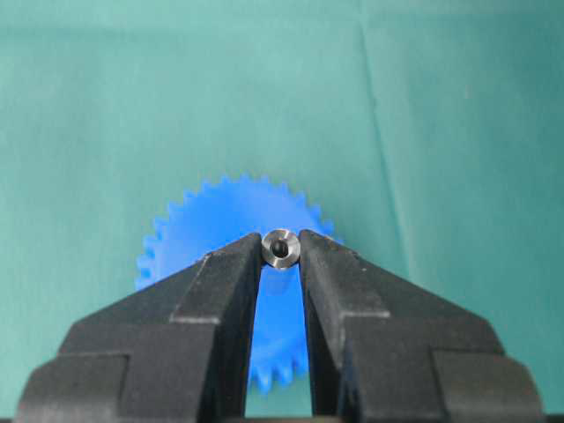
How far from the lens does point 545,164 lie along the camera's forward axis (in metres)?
0.314

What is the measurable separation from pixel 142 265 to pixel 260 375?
72mm

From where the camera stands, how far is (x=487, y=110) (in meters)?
0.325

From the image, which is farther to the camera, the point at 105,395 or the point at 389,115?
the point at 389,115

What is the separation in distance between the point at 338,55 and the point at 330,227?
121 millimetres

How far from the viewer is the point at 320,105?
32.0 centimetres

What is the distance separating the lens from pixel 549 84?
0.332 metres

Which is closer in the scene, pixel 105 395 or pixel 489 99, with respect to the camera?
pixel 105 395

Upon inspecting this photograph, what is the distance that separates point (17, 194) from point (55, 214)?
0.076 feet

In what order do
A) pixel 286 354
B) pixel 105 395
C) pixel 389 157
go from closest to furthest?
pixel 105 395 < pixel 286 354 < pixel 389 157

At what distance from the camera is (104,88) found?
0.316 m

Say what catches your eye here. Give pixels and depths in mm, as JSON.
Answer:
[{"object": "shaft", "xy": [283, 247], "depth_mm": 163}]

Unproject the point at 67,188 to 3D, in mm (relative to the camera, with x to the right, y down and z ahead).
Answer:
(-108, -16, 295)

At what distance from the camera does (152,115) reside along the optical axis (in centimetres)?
31.2

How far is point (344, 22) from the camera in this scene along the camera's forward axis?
1.117 ft

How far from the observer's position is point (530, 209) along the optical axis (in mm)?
305

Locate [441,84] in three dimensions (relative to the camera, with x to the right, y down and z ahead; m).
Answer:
(0.094, -0.078, 0.330)

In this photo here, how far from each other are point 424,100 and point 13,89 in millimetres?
228
